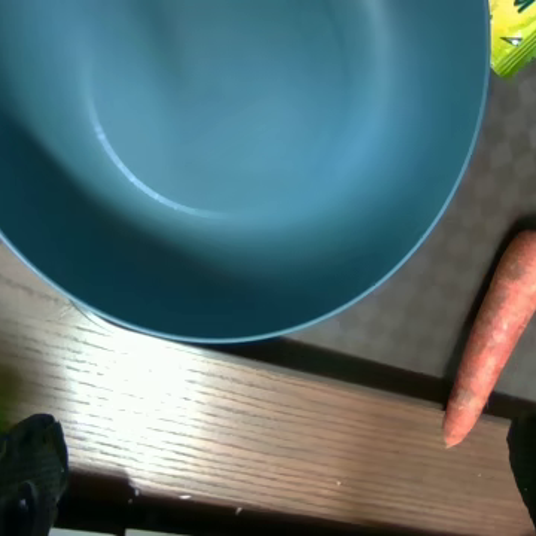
Are the gripper and the carrot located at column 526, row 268 aligned to within 2 inches?
Answer:
no
lateral offset of the yellow-green snack packet from the gripper fingers? I need it in inches.
Answer:
right by 4.2 inches
The yellow-green snack packet — depth? I need it in inches.
Answer:
approximately 8.0 inches
please estimate depth for the carrot
I need it in inches.
Answer:
approximately 10.2 inches
